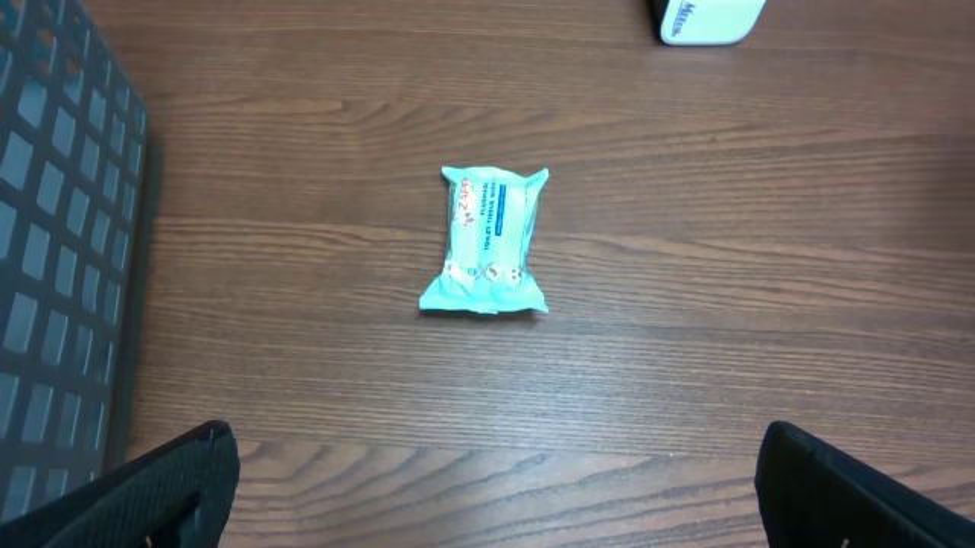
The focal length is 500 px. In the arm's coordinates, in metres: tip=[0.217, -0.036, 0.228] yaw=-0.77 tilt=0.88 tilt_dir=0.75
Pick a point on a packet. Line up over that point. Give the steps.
Packet: at (485, 283)
Where the gripper would land: (463, 482)
Gap right in the image ≈ 0.011 m
Gap up in the image ≈ 0.125 m
Image right, in the arm's axes = (cos(yaw), sin(yaw)) = (cos(-0.77), sin(-0.77)) = (0.718, -0.696)
Image up, in the arm's axes = (-sin(yaw), cos(yaw)) = (0.696, 0.718)
Move = gap right × image right + gap up × image up = 0.011 × (0.718, -0.696) + 0.125 × (0.696, 0.718) = (0.095, 0.082) m
Goal = tip + move = (0.217, -0.036) + (0.095, 0.082) = (0.312, 0.046) m
Distance to move = √(0.095² + 0.082²) = 0.125 m
Lined up already (within 0.02 m)? 0.125 ≥ 0.02, so no
